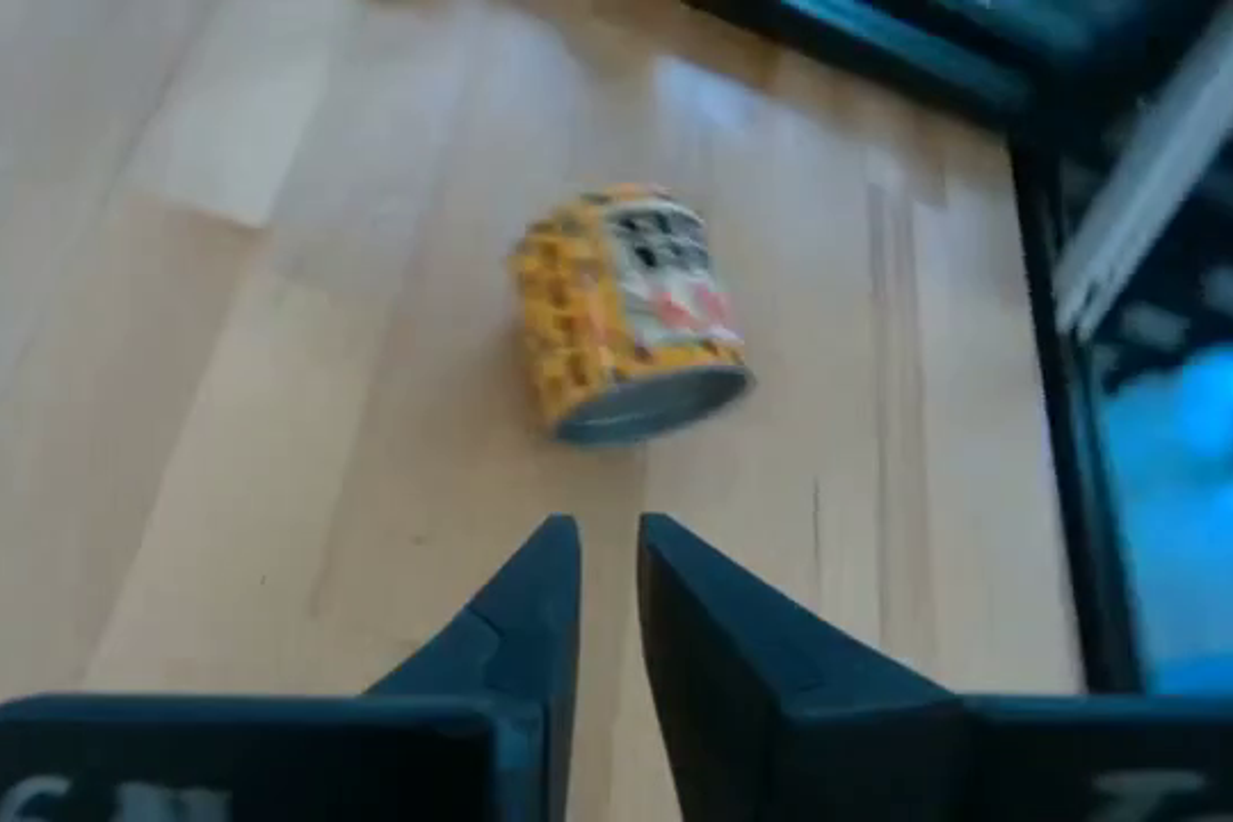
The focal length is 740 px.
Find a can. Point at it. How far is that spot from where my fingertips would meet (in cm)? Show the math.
Where the fingertips would meet: at (600, 547), depth ≈ 11.0 cm
Can: at (629, 339), depth ≈ 20.2 cm
Forward = object depth - fingertip depth = 20.2 - 11.0 = 9.2 cm
Right of the fingertips ≈ 1.6 cm
Down from the fingertips ≈ -4.1 cm
Straight-line distance = sqrt(forward^2 + right^2 + down^2) = sqrt(9.2^2 + 1.6^2 + (-4.1)^2) = 10.2 cm
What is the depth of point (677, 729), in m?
0.082
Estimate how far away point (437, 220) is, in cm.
26.1
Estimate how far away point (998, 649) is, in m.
0.268
